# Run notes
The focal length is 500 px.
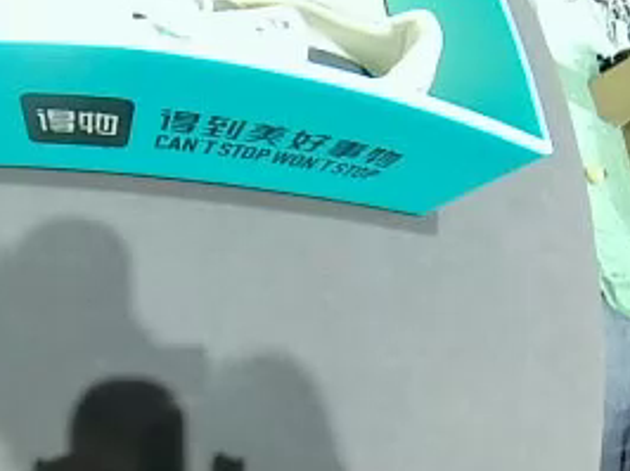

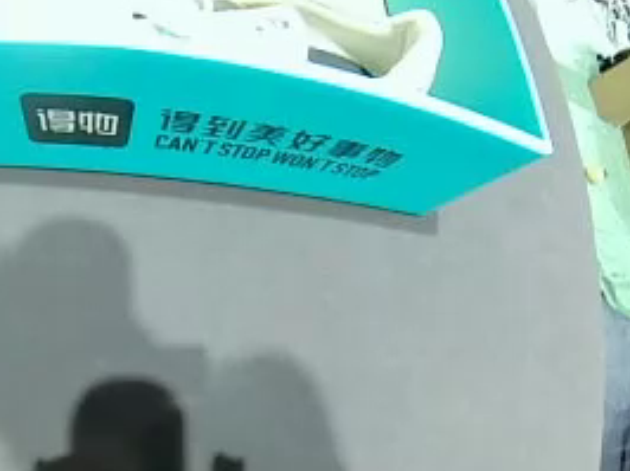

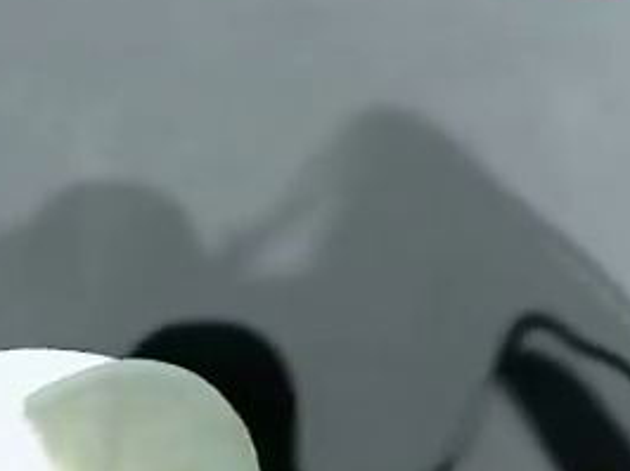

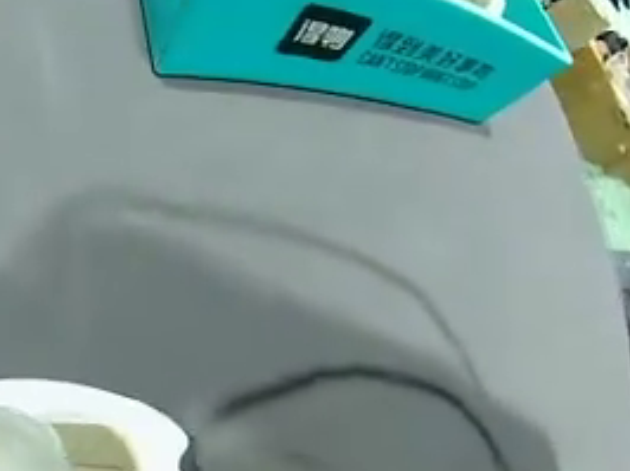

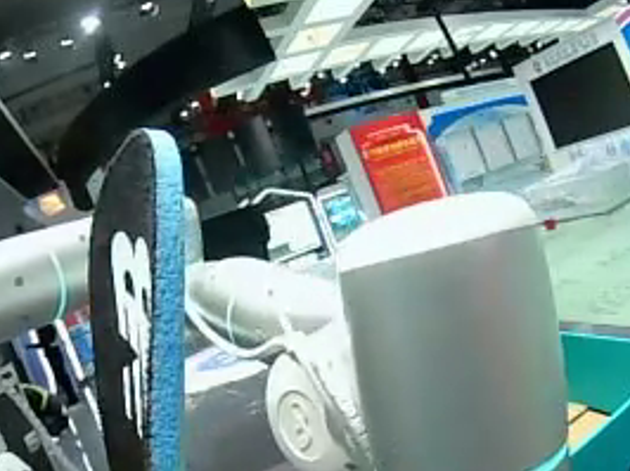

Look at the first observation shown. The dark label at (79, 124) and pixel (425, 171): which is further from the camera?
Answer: pixel (425, 171)
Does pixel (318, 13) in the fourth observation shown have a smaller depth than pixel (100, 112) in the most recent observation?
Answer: Yes
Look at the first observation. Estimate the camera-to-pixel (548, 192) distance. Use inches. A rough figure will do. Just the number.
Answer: 19
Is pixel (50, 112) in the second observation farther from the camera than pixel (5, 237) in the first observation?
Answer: No
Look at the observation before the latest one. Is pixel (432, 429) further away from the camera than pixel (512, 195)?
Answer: No
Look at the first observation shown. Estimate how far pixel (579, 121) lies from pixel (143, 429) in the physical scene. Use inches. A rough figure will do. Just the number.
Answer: 26
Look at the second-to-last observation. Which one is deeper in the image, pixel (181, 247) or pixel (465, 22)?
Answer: pixel (465, 22)
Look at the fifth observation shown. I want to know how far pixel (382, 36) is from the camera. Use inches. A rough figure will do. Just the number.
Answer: 326
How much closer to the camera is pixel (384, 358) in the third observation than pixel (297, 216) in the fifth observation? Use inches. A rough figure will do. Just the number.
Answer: 302
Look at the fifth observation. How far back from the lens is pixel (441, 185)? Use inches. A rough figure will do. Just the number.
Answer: 298
